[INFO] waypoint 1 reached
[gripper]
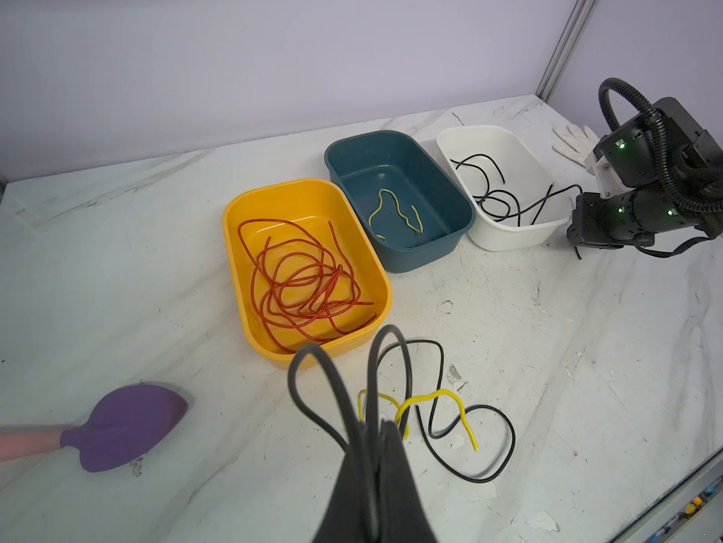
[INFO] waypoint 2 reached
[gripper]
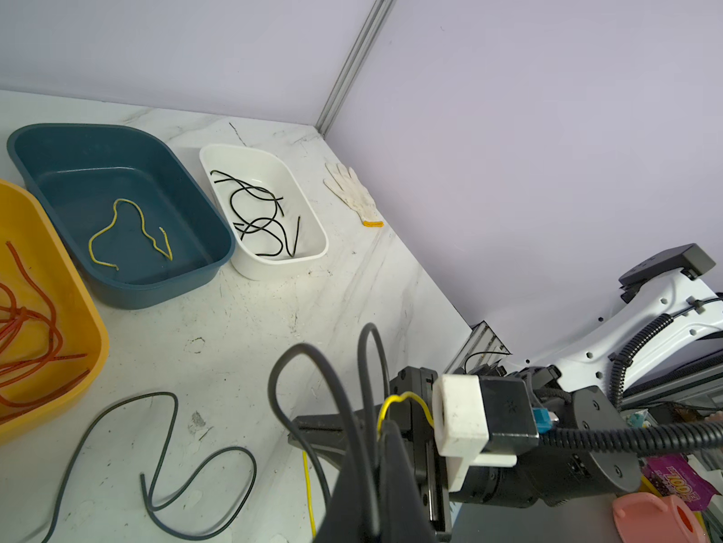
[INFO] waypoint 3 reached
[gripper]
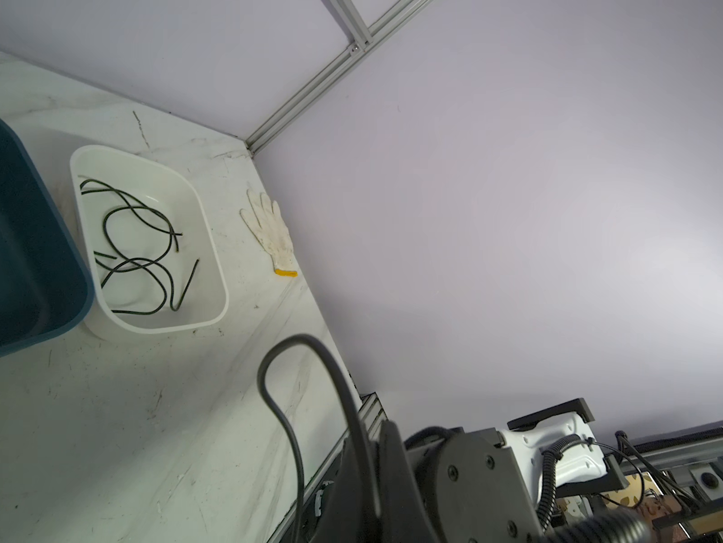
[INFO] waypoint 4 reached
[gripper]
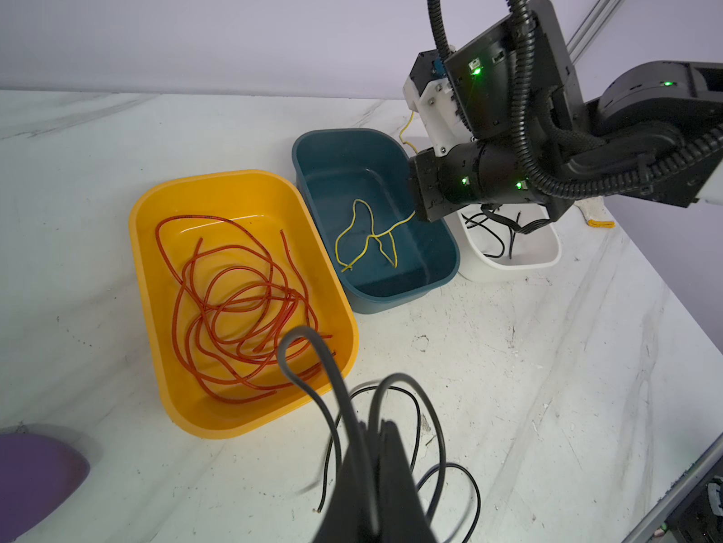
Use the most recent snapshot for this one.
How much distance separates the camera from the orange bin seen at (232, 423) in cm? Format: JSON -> {"estimate_cm": 24.5}
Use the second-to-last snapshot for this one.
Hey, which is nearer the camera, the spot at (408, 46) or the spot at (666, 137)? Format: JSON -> {"estimate": "spot at (666, 137)"}
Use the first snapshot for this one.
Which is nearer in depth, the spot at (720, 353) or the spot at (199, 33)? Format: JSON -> {"estimate": "spot at (720, 353)"}
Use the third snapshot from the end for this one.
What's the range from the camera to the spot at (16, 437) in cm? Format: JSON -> {"estimate_cm": 27.2}
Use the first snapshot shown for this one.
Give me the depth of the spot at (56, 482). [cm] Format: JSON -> {"estimate_cm": 29.6}
